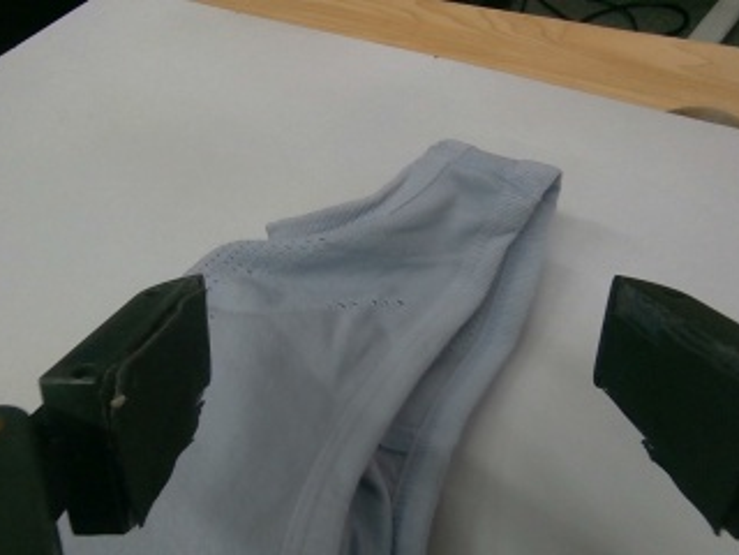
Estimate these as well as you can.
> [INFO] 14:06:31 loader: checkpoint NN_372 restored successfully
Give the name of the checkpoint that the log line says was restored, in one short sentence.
The restored checkpoint is NN_372.
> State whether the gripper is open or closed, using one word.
Open
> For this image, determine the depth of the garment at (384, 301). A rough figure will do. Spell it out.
twenty centimetres
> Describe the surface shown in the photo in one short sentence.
It is a plain white surface with a light wooden strip along its far edge.
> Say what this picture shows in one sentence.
A light blue piece of clothing with small perforations lies on a white surface between the two dark jaws of a gripper.
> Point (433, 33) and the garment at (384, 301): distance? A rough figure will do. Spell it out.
twenty-seven centimetres
